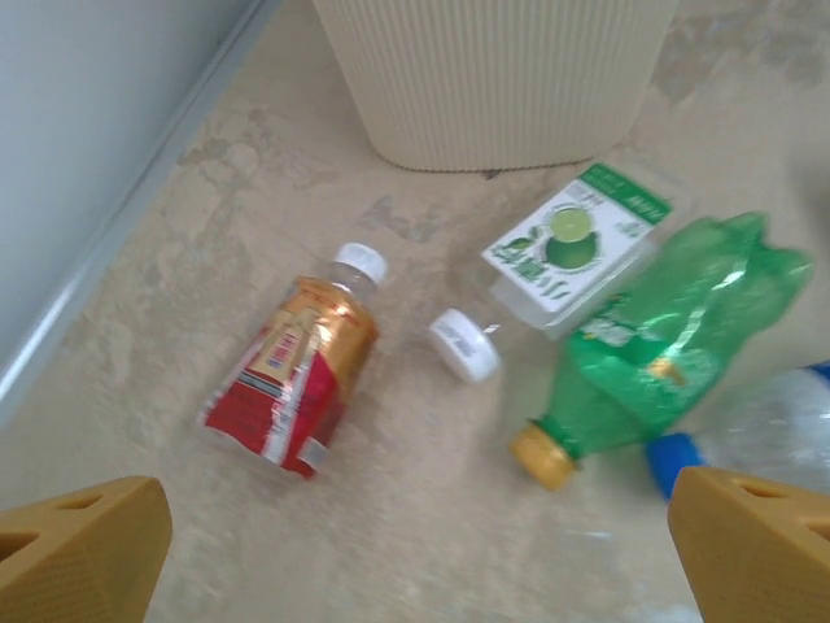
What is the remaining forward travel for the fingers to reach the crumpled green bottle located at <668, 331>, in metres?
approximately 0.126 metres

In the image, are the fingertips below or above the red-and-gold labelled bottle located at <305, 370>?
below

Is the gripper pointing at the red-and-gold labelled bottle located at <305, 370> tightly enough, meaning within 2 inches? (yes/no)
no

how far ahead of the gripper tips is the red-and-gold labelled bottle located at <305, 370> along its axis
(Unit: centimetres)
approximately 13.6 centimetres

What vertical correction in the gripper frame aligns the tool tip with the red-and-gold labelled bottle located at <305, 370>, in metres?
0.062 metres down

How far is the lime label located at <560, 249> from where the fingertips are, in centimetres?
approximately 20.1 centimetres

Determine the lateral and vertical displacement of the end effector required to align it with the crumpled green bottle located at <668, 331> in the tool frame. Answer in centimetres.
11.2 centimetres to the right, 3.4 centimetres down

